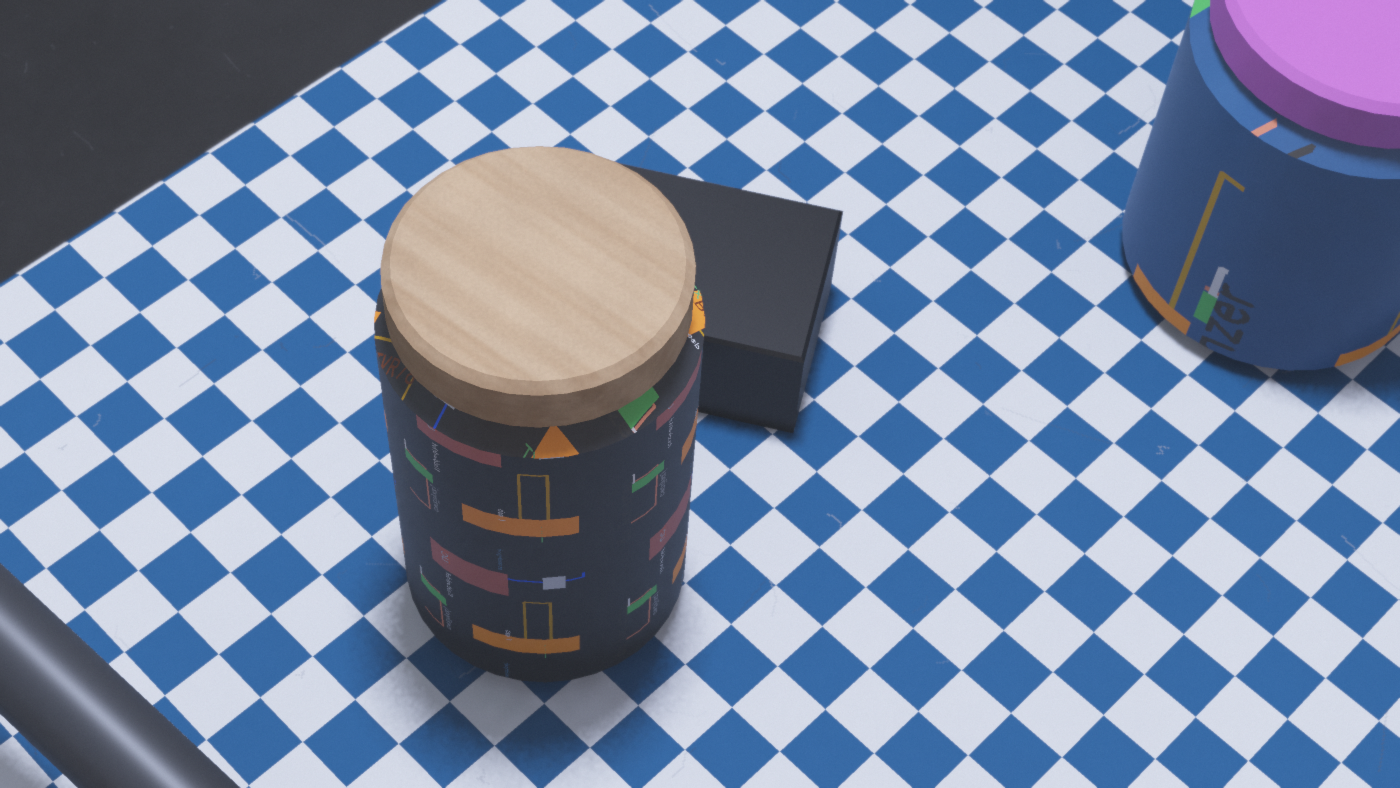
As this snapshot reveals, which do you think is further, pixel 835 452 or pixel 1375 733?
pixel 835 452

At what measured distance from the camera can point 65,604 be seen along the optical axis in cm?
51.0

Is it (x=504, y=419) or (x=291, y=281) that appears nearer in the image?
(x=504, y=419)

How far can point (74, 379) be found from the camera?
54.6 cm

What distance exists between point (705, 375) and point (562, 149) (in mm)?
113

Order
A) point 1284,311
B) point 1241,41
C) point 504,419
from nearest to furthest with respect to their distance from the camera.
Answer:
point 504,419 < point 1241,41 < point 1284,311

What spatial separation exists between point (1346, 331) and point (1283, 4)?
9.5 centimetres

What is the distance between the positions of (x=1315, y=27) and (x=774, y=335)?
5.78 inches

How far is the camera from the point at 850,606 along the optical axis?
1.704 ft

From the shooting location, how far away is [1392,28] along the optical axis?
494 millimetres

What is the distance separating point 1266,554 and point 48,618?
11.56 inches

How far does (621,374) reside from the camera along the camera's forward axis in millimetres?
407

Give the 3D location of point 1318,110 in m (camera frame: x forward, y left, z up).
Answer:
(0.487, -0.142, 0.065)

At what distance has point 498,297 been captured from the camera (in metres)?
0.41

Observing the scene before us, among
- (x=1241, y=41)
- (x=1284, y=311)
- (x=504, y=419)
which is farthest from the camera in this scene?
(x=1284, y=311)

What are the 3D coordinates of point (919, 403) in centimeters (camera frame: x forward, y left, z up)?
(55.4, -5.7, -0.2)

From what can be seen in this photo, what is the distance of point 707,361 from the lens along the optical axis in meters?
0.53

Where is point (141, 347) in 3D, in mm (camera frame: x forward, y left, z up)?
(553, 146, 12)

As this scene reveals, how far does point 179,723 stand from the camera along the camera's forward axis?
49.3 centimetres

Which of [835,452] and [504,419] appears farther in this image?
[835,452]

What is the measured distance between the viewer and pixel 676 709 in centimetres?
50.1

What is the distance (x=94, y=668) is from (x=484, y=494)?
0.282ft

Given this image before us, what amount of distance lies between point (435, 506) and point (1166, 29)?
30.3 centimetres
